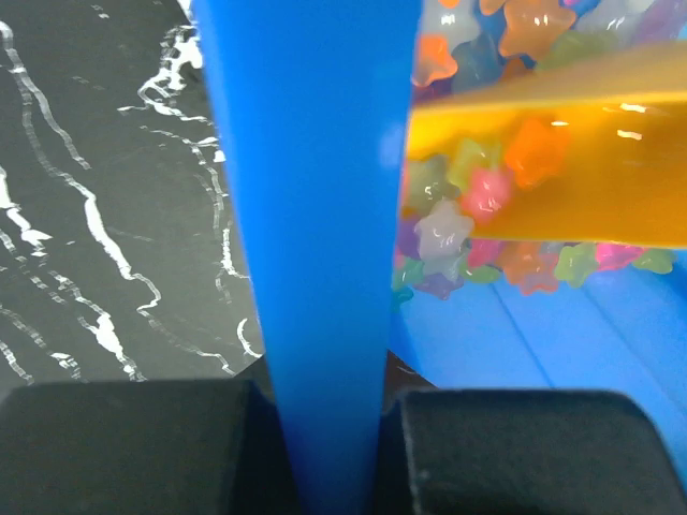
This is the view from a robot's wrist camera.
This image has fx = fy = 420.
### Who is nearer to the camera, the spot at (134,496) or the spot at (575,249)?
the spot at (134,496)

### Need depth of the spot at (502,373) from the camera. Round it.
about 15 cm

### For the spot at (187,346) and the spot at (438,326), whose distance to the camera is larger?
the spot at (187,346)

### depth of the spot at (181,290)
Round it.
about 24 cm

